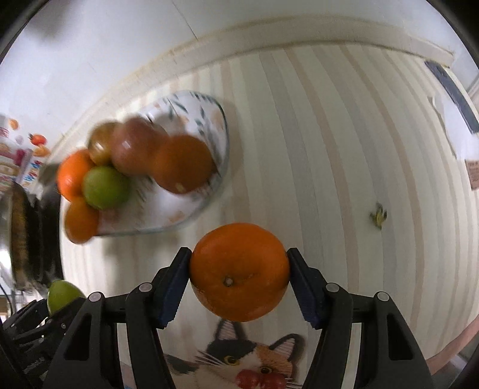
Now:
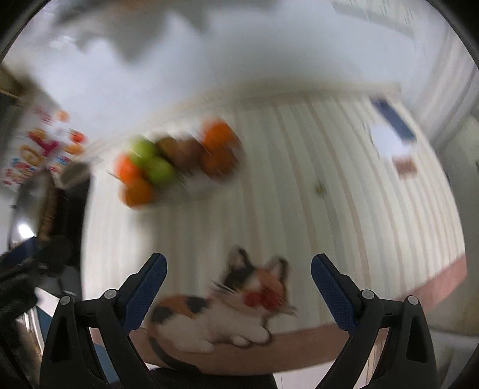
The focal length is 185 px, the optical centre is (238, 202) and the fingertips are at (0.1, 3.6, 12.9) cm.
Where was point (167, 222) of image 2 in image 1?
[129, 260]
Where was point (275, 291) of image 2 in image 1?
[281, 370]
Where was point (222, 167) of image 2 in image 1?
[184, 178]
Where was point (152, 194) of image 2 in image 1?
[99, 224]
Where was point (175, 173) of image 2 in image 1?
[129, 187]
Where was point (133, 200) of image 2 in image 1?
[76, 234]
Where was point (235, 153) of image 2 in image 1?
[219, 146]
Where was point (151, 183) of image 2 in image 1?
[94, 209]
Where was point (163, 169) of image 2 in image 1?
[104, 188]
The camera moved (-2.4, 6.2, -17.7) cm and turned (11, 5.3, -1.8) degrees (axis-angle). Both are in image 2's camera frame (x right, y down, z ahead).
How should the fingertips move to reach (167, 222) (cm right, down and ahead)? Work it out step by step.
In image 1: (129, 260)
Lens distortion: too large to triangulate
Depth: about 34.6 cm
Right of the camera: about -14.1 cm
Down from the camera: about 3.9 cm
Offset = (right, down, depth) - fingertips = (-14.1, 3.9, 34.6) - (0.1, 3.6, 12.9) = (-14.2, 0.3, 21.7) cm
Between the fingers? no
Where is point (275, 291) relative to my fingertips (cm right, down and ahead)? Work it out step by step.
In image 1: (281, 370)
Lens distortion: too large to triangulate
Depth: about 26.8 cm
Right of the camera: about 5.9 cm
Down from the camera: about 14.2 cm
Offset = (right, down, depth) - fingertips = (5.9, 14.2, 26.8) - (0.1, 3.6, 12.9) = (5.8, 10.6, 13.9) cm
Between the fingers? no
